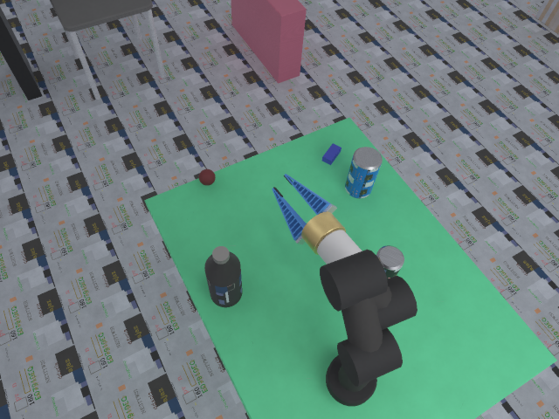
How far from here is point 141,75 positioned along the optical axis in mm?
2648

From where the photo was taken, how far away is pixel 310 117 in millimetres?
2526

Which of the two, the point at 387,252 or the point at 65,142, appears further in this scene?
the point at 65,142

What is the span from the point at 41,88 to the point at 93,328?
1469 millimetres

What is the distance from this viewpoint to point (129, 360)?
1788 millimetres

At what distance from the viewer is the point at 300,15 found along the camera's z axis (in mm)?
2344

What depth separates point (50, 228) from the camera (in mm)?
2087

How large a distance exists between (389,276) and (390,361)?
223 millimetres

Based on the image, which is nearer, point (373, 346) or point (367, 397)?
point (373, 346)

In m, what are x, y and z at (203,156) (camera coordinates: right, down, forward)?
(-0.390, -0.270, 2.347)

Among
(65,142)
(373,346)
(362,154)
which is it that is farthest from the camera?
(65,142)

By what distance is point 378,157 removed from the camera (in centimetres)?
102.9

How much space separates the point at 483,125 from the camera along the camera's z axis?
255.0 centimetres

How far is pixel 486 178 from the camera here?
2.348m

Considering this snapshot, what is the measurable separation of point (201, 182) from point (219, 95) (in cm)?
160.6

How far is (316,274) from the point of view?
3.287ft

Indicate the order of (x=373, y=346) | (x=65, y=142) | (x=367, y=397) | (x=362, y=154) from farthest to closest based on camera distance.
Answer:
(x=65, y=142) → (x=362, y=154) → (x=367, y=397) → (x=373, y=346)

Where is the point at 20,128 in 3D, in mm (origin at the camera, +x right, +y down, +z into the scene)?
(-1348, -421, 2396)

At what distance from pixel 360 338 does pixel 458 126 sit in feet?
7.027

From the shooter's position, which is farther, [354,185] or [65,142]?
[65,142]

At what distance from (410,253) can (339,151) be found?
317mm

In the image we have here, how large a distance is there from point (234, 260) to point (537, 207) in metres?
1.958

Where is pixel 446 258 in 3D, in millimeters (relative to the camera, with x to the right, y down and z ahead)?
(377, 111, 1036)
